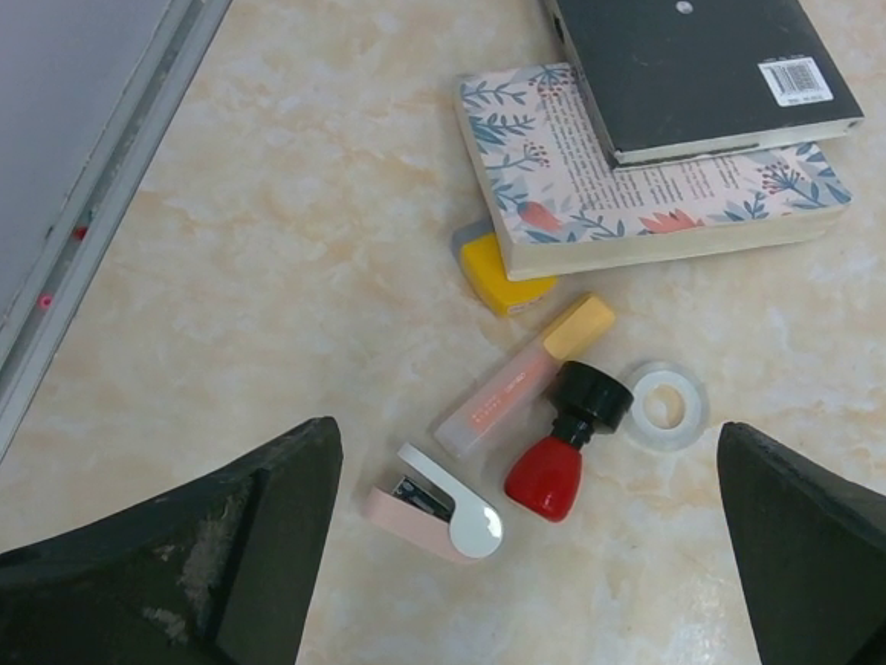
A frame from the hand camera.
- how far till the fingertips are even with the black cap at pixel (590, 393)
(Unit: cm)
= 11.7
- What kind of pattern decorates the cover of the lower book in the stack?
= Flowers and leafy sprigs
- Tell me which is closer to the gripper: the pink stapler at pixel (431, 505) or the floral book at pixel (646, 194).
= pink stapler
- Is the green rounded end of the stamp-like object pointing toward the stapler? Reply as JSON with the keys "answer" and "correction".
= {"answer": "yes", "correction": "The rounded end is red, not green."}
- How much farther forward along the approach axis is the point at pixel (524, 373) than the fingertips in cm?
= 13.5
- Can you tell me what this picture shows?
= A gripper's two dark fingers reach over a beige marbled surface holding two stacked books, a small stapler, a red and black stamp-like object, a pink tube with a yellow cap, a roll of tape and a yellow block.
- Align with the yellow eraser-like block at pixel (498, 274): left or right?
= left
